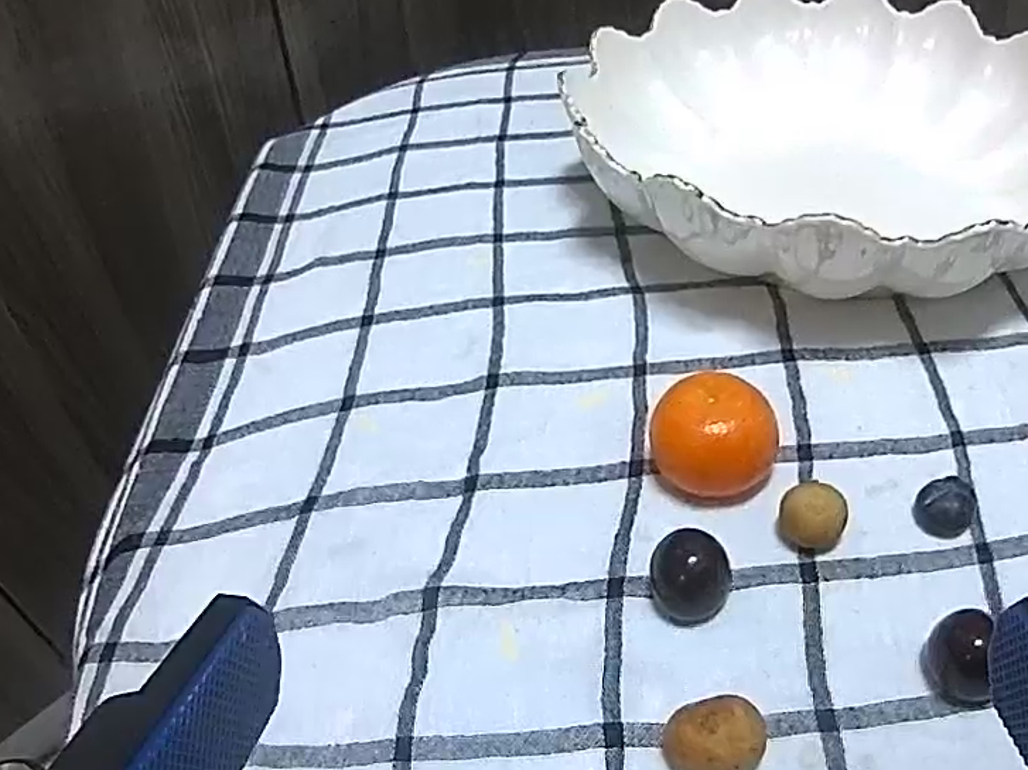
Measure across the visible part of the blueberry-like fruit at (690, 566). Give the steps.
Real size ≈ 3.0 cm
Opposite edges: (690, 529), (690, 623)
Size in the image = 623 − 529 = 94 px
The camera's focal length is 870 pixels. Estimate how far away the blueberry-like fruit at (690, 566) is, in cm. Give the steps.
Depth = focal length × real size ÷ size in the image = 870 × 3.0 ÷ 94 = 27.8 cm
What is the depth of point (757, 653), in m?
0.256
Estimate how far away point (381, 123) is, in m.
0.537
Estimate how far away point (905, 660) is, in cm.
24.9
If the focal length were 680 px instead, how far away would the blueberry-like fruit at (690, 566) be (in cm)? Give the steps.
Depth = focal length × real size ÷ size in the image = 680 × 3.0 ÷ 94 = 21.7 cm
